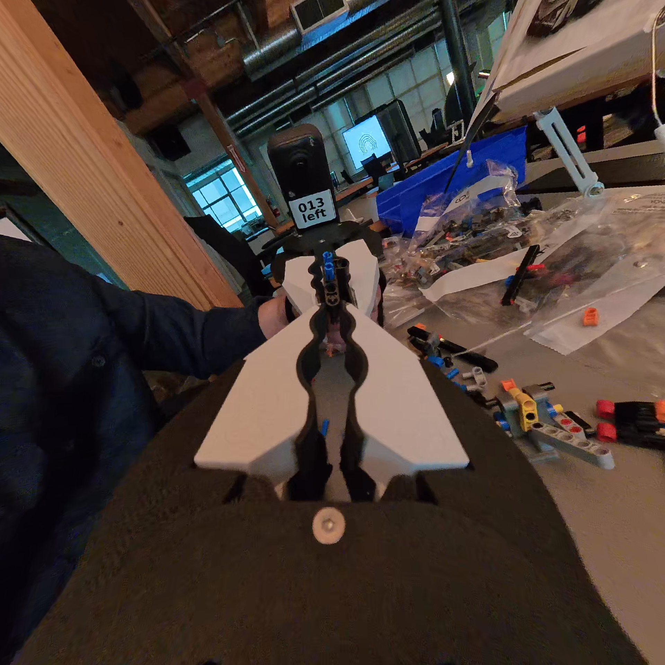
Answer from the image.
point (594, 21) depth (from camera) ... 0.23 m.
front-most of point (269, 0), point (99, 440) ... Point (99, 440).
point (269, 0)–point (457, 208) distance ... 5.32 m.
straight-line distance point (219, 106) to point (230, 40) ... 1.04 m.
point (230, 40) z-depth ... 3.94 m.
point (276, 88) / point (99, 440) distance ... 6.25 m.
